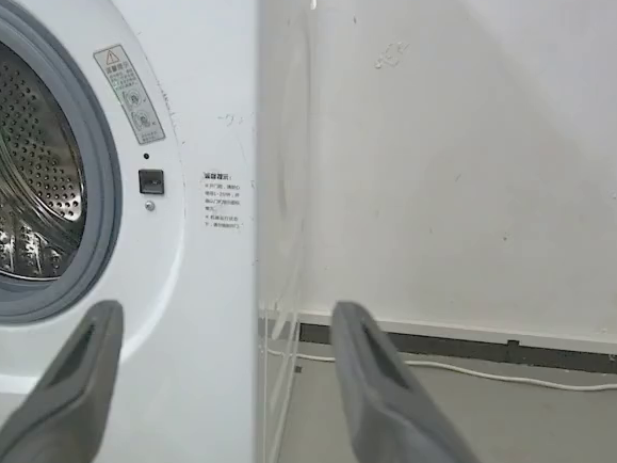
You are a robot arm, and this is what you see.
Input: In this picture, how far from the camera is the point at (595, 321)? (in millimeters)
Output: 1007
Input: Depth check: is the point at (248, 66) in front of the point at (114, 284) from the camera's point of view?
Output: yes
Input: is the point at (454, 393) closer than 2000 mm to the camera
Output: yes
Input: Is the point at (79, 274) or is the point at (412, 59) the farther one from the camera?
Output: point at (412, 59)
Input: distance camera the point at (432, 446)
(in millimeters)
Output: 75
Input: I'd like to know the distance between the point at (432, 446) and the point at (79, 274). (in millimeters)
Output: 473
